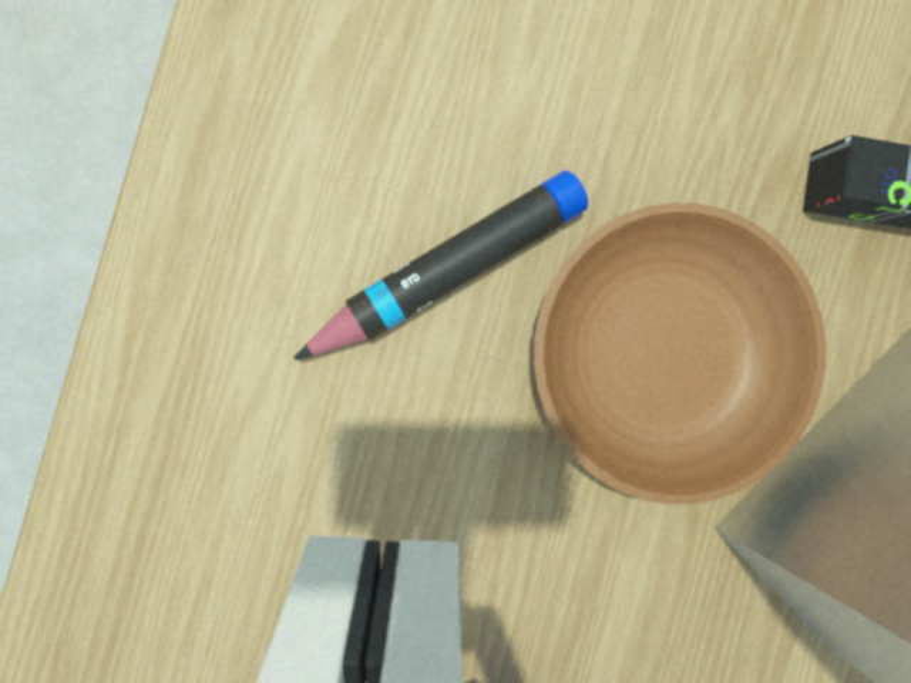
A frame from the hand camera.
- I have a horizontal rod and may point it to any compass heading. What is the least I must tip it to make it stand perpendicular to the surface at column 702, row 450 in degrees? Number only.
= 54
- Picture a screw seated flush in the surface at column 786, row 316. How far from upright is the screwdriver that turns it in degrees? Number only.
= 49
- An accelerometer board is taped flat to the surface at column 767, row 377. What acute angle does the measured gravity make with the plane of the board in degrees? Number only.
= 52
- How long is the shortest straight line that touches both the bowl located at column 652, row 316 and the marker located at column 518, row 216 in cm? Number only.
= 1.1
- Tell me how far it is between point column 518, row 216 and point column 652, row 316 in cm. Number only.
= 5.8
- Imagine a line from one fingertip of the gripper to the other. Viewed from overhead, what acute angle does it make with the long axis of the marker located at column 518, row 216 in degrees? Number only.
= 34
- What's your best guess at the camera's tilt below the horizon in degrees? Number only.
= 85
